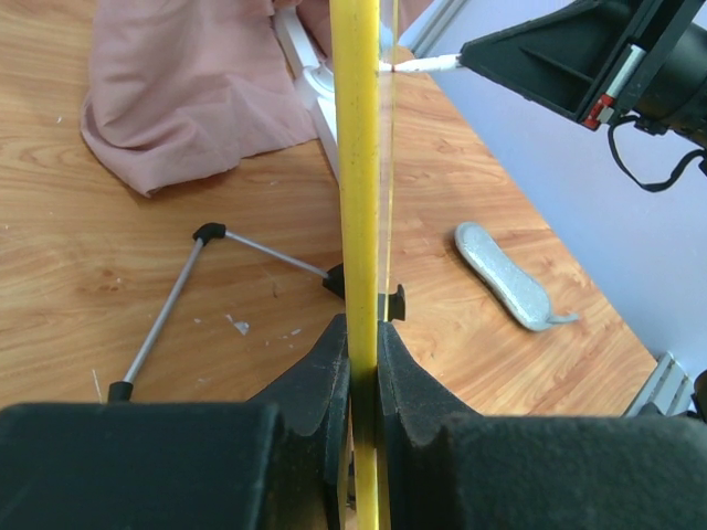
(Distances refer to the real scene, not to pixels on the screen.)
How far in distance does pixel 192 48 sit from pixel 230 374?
26.5cm

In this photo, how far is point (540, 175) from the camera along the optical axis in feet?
2.769

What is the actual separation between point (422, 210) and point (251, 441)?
0.538m

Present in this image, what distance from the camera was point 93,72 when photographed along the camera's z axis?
1.083 feet

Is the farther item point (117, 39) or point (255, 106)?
point (255, 106)

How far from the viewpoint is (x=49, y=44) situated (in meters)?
0.370

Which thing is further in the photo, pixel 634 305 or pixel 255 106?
pixel 634 305

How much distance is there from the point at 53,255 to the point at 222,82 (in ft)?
0.737

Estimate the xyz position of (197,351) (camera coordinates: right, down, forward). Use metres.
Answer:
(-0.093, 0.052, 0.287)

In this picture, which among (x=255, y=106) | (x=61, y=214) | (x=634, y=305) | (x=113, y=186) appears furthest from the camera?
(x=634, y=305)

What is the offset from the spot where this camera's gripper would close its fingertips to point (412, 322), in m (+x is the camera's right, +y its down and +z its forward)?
(0.049, 0.031, 0.271)

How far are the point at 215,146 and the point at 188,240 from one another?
83 mm

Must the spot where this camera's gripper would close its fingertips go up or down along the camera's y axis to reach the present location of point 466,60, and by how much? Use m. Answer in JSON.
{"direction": "up", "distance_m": 0.146}

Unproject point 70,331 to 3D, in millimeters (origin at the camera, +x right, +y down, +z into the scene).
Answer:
(-149, 35, 253)

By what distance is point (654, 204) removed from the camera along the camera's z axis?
2.402 ft

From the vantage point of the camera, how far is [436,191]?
2.005ft

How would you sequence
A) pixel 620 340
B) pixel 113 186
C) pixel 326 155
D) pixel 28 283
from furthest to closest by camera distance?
pixel 620 340
pixel 326 155
pixel 113 186
pixel 28 283

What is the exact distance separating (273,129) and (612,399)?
1.585 ft

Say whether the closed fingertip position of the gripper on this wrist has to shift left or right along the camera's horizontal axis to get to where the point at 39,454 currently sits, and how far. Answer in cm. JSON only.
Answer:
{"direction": "left", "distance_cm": 2.4}

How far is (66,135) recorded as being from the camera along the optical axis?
0.329 m

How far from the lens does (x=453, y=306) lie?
0.472m

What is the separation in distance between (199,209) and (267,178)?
0.087m

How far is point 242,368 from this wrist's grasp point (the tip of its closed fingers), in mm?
170

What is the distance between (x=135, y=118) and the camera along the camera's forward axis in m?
0.348

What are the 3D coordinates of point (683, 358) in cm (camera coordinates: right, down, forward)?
(52.0, 14.7, 73.0)

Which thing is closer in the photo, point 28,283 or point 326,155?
point 28,283

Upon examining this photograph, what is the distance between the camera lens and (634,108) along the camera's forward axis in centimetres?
30.1
